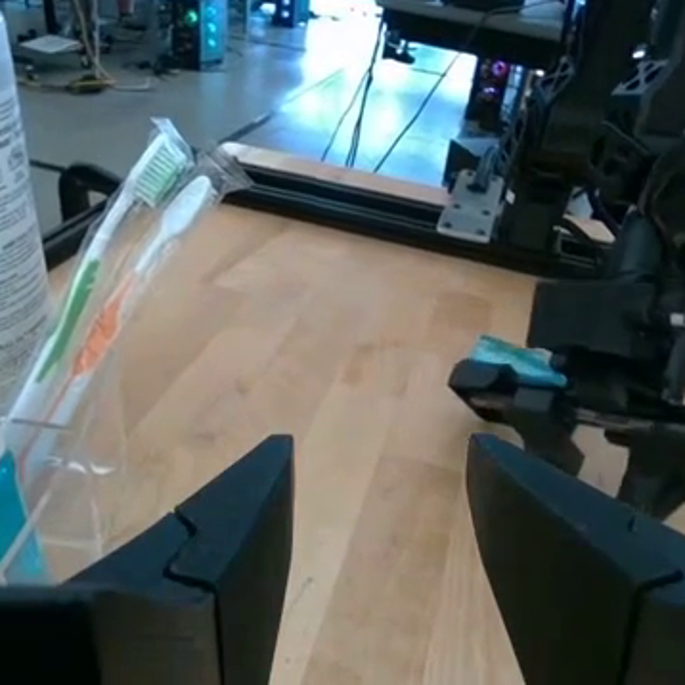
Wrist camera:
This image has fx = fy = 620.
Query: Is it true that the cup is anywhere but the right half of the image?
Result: yes
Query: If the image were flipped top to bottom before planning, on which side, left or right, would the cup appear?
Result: left
